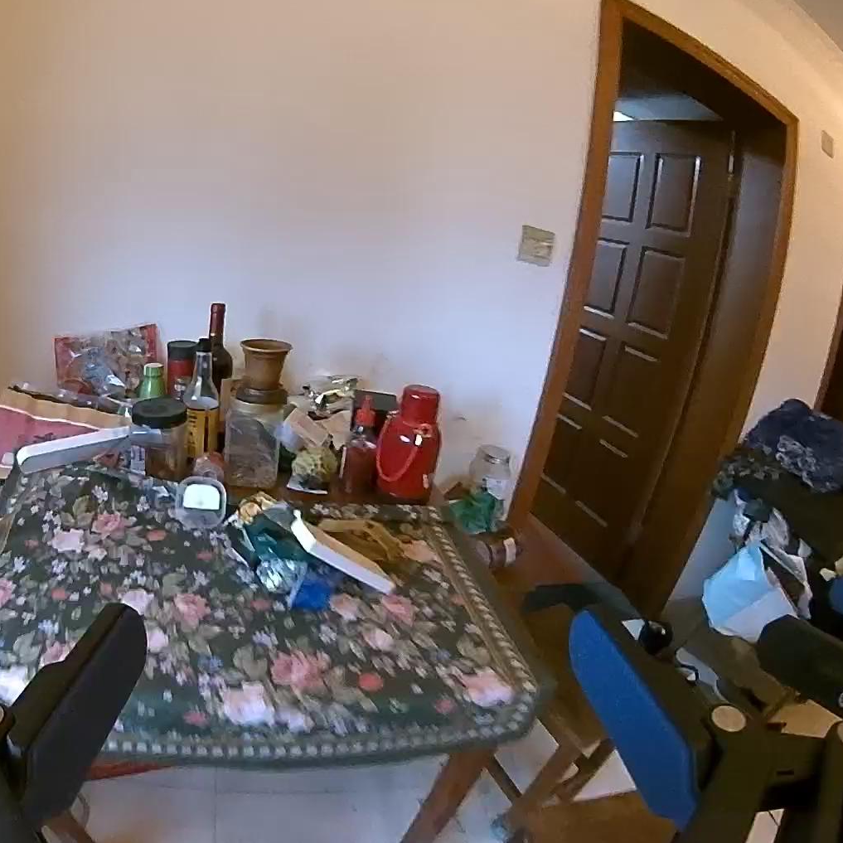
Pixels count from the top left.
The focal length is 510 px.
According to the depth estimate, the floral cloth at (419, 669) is 52.9 centimetres from the camera.
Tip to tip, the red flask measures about 19.5 centimetres.
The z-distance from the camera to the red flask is 82.4 centimetres.
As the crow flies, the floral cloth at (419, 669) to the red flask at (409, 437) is 40.0 centimetres.
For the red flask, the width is 10.3 centimetres.
